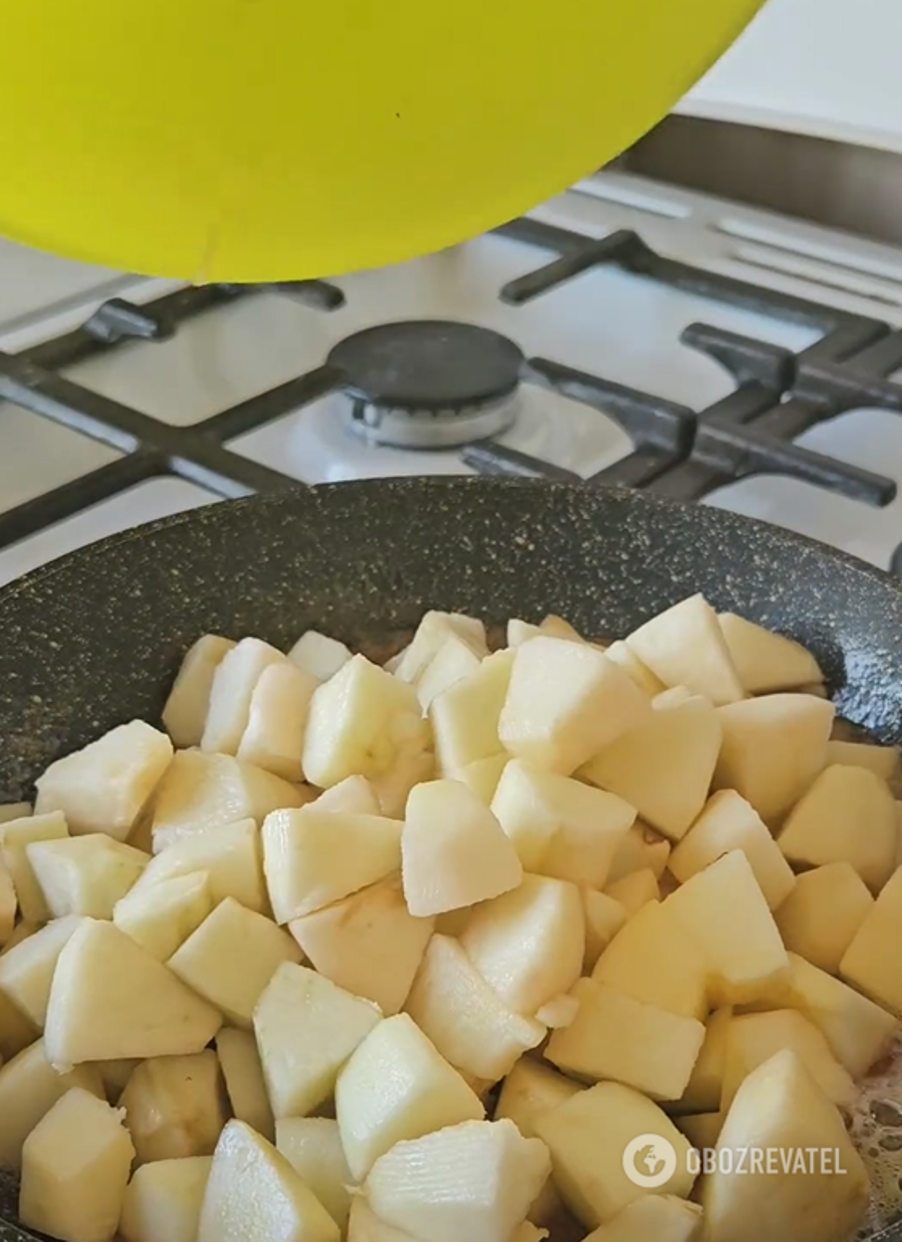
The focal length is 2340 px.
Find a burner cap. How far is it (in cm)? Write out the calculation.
Location: (429, 382)
Edge pixels: (328, 364), (518, 385)
Apparent size = sqrt((518 - 328)**2 + (385 - 364)**2) = 191 px
True size ~ 7.0 cm
Distance from the camera = focal length * true size / apparent size = 2340 * 7.0 / 191 = 85.8 cm
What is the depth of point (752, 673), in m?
0.716
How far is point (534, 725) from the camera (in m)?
0.643
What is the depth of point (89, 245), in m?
0.571
